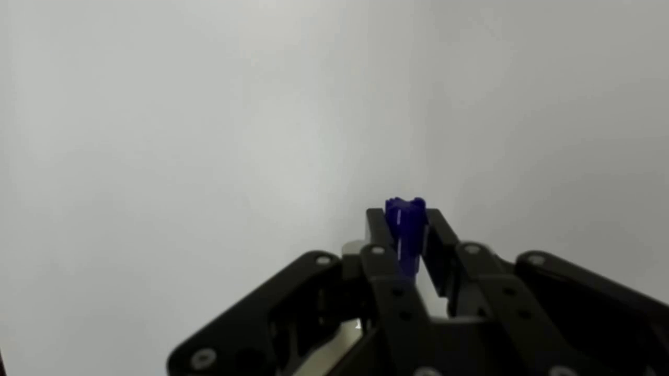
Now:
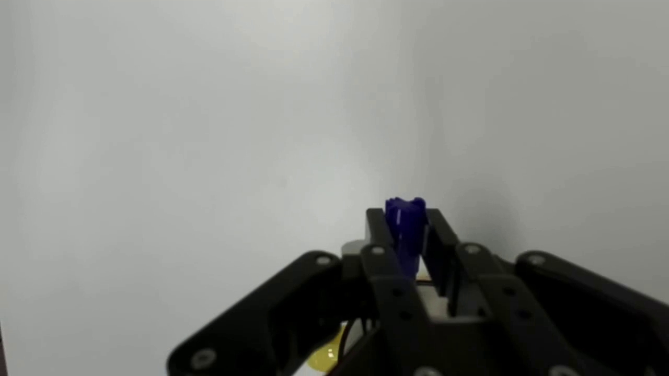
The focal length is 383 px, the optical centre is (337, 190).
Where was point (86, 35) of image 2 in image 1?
[55, 49]
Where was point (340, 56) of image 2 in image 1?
[296, 95]
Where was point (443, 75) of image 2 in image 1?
[383, 122]
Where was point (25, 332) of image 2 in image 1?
[13, 322]
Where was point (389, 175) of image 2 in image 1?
[335, 204]
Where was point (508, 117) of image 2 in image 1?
[433, 163]
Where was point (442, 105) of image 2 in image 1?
[381, 148]
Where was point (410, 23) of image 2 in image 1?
[357, 72]
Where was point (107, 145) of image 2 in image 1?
[82, 158]
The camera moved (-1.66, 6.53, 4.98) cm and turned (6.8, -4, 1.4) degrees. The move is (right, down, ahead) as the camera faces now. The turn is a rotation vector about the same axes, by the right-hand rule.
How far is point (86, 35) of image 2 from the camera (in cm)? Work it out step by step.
In image 1: (55, 49)
Lens distortion: small
Corrected for the turn = (55, 49) rotated by (-6.8, 4, -1.4) degrees = (100, 110)
Disparity in y = 110 - 35 = 75 px
Pixels from centre = 110 - 190 = -80 px
Depth = (focal length * move down - pixels from centre * move ahead) / disparity = (383 * 6.53 - (-80) * 4.98) / 75 = (2500.99 - (-398.4)) / 75 = 2899.39 / 75 = 38.7 cm
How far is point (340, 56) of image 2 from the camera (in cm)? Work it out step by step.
In image 1: (296, 95)
Lens distortion: small
Corrected for the turn = (296, 95) rotated by (-6.8, 4, -1.4) degrees = (322, 143)
Disparity in y = 143 - 56 = 87 px
Pixels from centre = 143 - 190 = -47 px
Depth = (focal length * move down - pixels from centre * move ahead) / disparity = (383 * 6.53 - (-47) * 4.98) / 87 = (2500.99 - (-234.06)) / 87 = 2735.05 / 87 = 31.4 cm
